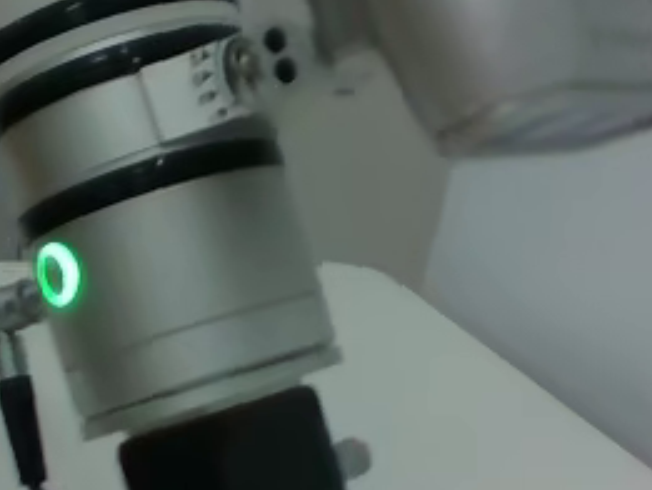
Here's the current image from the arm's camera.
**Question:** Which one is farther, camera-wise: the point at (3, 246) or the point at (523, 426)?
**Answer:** The point at (3, 246), it's more distant.

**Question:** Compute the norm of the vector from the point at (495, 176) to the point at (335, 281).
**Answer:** approx 10.8cm

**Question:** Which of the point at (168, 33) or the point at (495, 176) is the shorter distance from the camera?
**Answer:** The point at (168, 33) sits closer.

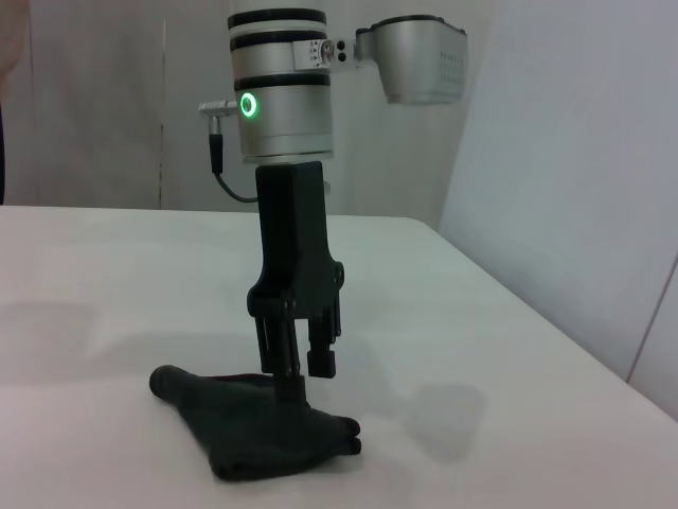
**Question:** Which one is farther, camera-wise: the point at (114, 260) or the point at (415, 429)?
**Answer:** The point at (114, 260), it's more distant.

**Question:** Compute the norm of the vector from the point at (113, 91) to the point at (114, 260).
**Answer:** approx 116.6cm

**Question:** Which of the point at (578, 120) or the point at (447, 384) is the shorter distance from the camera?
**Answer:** The point at (447, 384) sits closer.

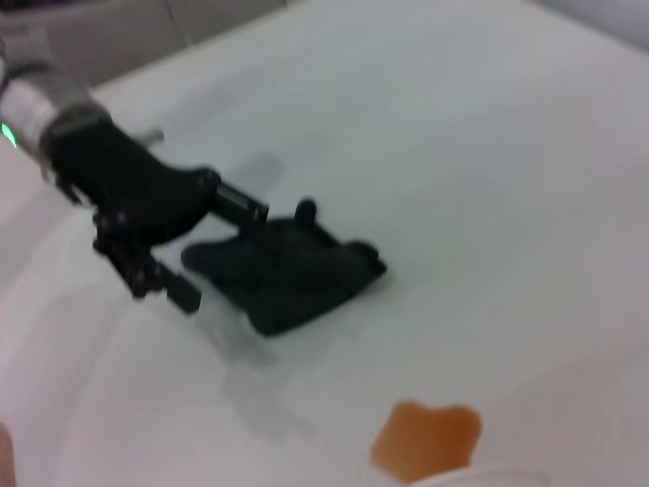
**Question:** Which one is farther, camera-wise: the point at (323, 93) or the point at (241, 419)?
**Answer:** The point at (323, 93), it's more distant.

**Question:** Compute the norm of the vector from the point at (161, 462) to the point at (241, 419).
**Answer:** approx 5.0cm

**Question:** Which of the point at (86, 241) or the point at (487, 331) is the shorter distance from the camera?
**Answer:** The point at (487, 331) sits closer.

